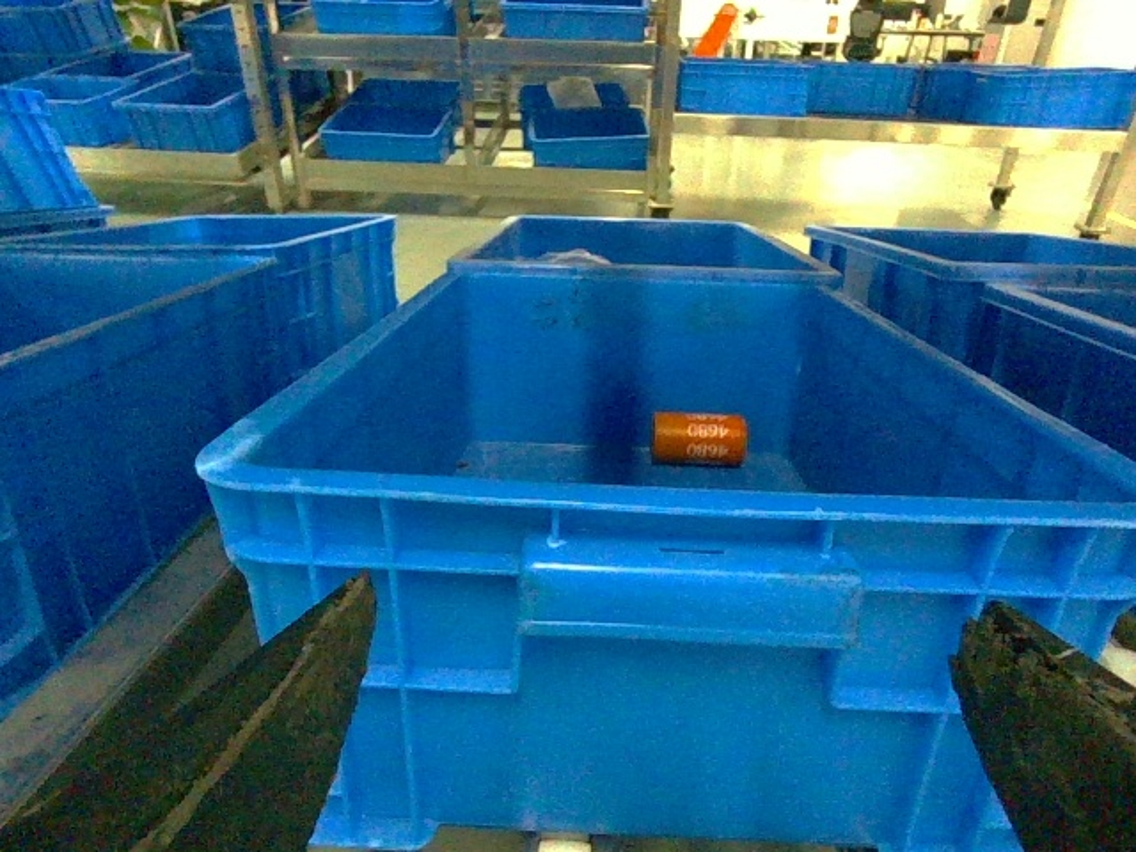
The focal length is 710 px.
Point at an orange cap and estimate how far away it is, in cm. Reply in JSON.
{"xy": [687, 439], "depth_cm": 59.9}
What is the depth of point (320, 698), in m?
0.086
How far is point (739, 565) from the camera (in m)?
0.208
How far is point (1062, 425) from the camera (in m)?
0.279
